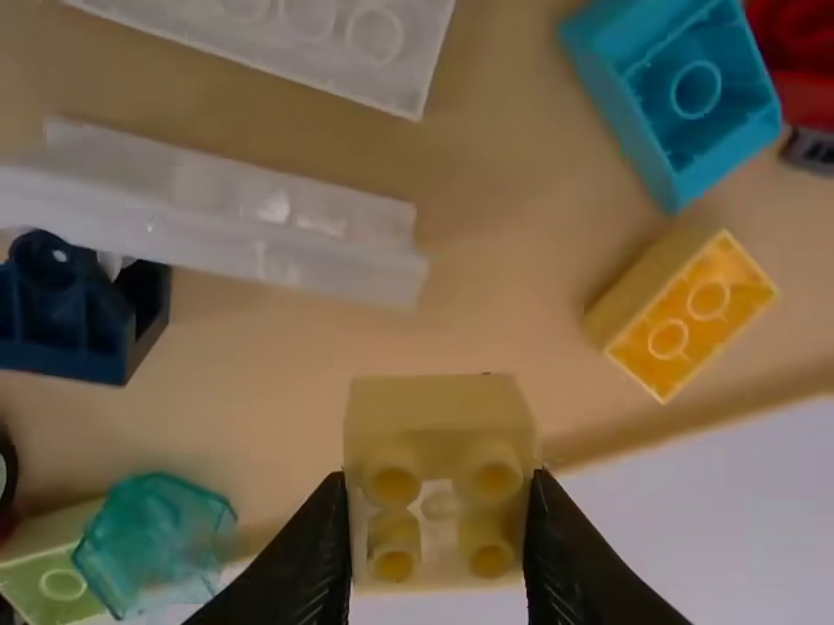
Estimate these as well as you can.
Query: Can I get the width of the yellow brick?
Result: 4.8 cm
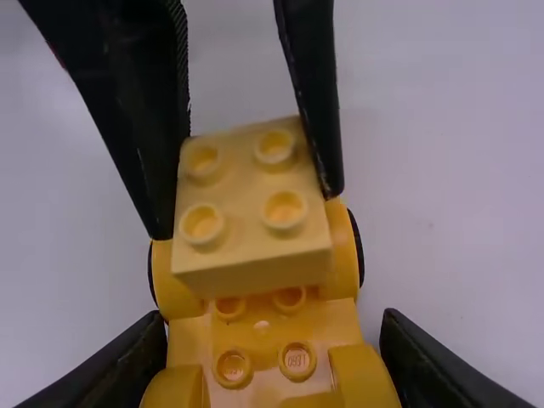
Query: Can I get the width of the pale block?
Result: 3.2 cm
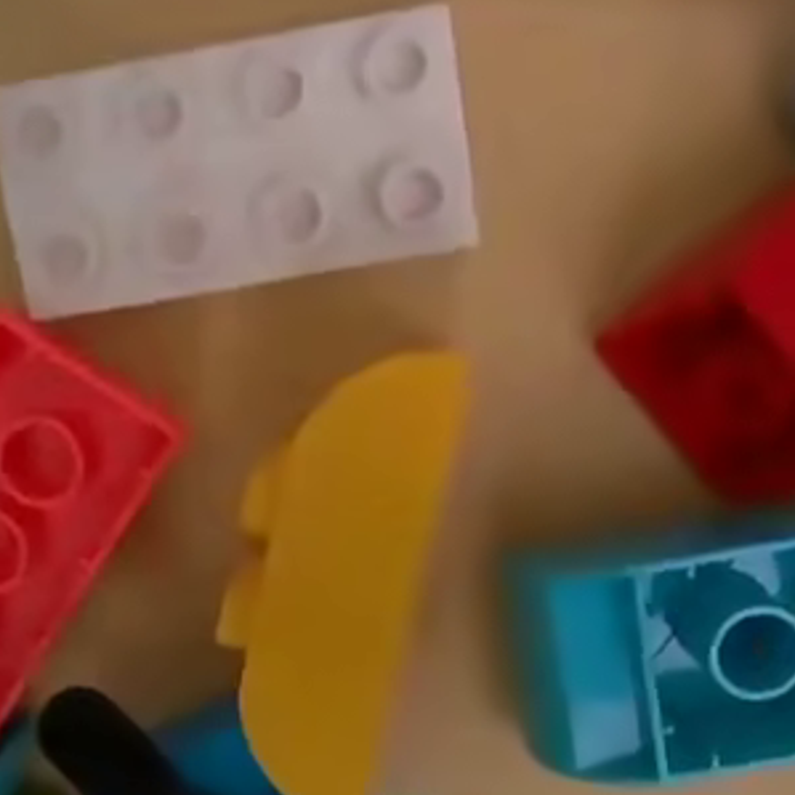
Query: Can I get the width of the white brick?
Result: 3.3 cm
